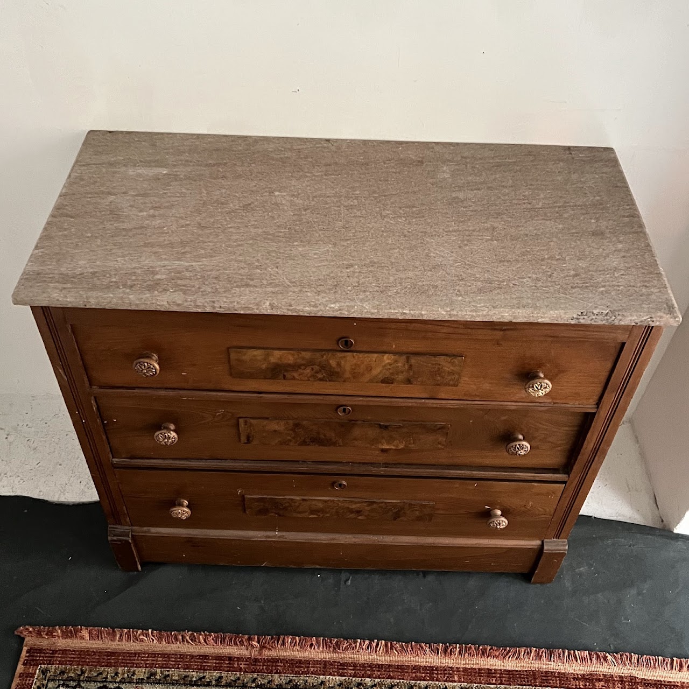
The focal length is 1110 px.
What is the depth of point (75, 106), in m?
2.009
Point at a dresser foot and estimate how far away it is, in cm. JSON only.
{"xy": [550, 560], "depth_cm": 218.8}
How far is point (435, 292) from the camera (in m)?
1.716
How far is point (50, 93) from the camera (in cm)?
199.3
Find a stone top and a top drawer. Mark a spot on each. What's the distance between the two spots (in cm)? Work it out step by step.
Stone top: at (346, 233), depth ≈ 181.9 cm
Top drawer: at (346, 354), depth ≈ 178.5 cm
Gap in the image plane ≈ 19.9 cm
Depth gap = 181.9 - 178.5 = 3.4 cm
Distance = √(gap in the image plane² + depth gap²) = √(19.9² + 3.4²) = 20.2 cm
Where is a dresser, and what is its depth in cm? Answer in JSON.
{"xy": [346, 344], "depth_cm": 176.1}
